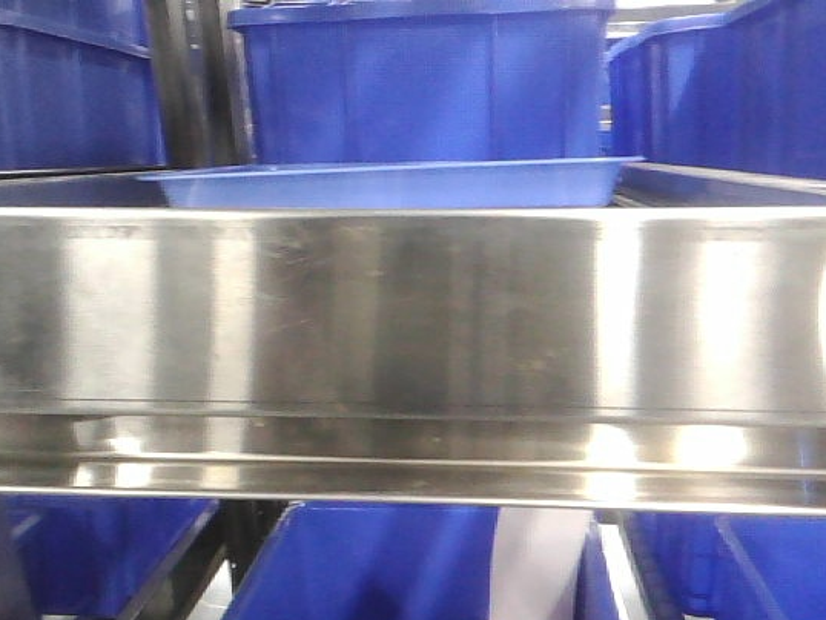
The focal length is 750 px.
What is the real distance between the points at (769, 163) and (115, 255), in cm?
58.4
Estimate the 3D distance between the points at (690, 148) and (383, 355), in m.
0.684
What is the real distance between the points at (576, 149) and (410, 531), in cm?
45.2
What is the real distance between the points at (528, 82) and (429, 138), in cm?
10.6
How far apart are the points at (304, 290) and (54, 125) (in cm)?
73.2
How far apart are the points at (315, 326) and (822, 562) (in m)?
0.808
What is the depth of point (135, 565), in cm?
98.4
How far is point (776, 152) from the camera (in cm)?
64.9
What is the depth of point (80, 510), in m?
0.911
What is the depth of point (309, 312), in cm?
24.4
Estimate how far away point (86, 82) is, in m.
0.875
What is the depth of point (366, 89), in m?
0.713
